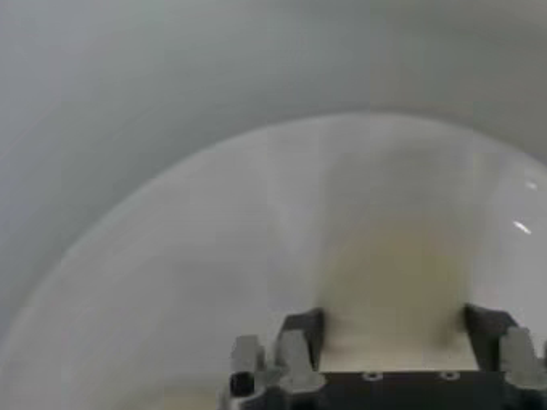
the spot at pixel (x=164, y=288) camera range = 9.0 inches
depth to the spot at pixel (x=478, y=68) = 9.5 inches
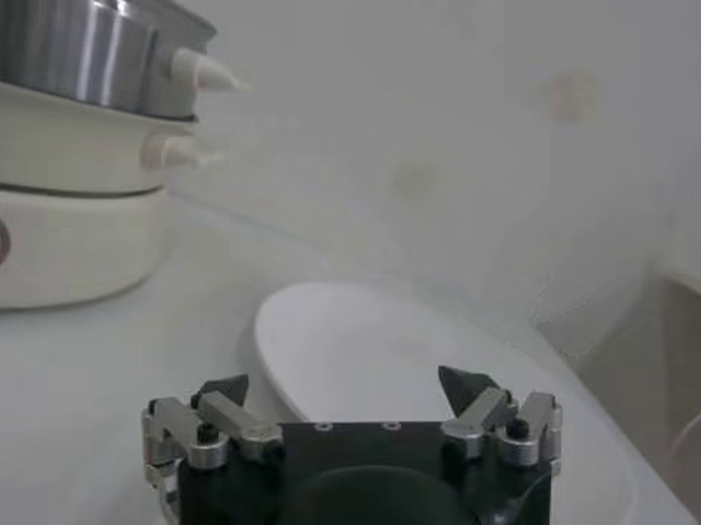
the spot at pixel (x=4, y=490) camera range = 7.7 inches
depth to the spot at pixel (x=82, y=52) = 10.4 inches
